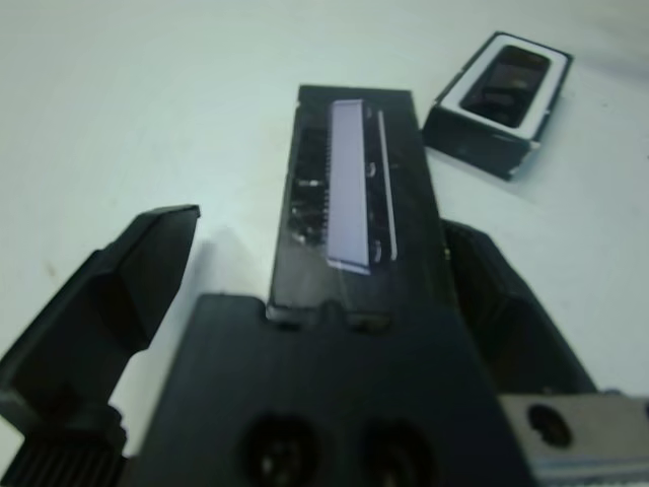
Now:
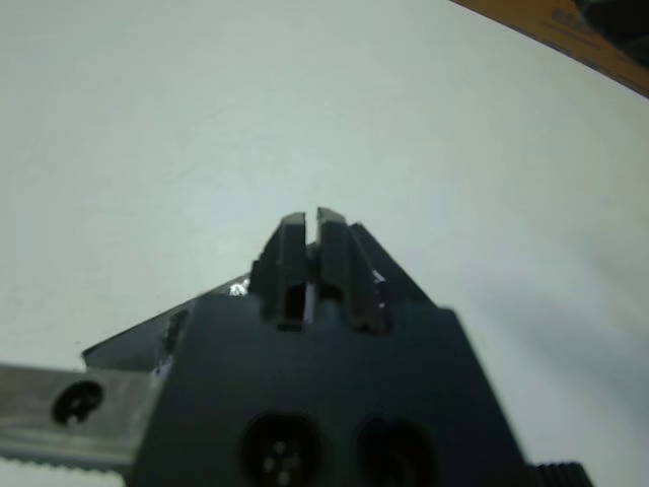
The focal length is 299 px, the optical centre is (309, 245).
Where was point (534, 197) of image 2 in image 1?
[561, 22]
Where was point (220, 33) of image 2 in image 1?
out of view
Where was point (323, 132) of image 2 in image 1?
[402, 14]
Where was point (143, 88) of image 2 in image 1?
[250, 20]
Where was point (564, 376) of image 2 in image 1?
[636, 100]
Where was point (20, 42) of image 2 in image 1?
[102, 15]
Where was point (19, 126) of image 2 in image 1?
[191, 63]
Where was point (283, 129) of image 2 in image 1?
[374, 19]
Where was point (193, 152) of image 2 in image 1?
[332, 47]
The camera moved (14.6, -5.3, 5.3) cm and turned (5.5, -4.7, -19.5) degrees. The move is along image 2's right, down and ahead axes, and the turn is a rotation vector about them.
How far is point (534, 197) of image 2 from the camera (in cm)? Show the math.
In image 1: (561, 22)
Lens distortion: too large to triangulate
Estimated depth ≈ 19.3 cm
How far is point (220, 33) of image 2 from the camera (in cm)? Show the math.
In image 1: out of view, so can't triangulate
Estimated depth ≈ 27.6 cm
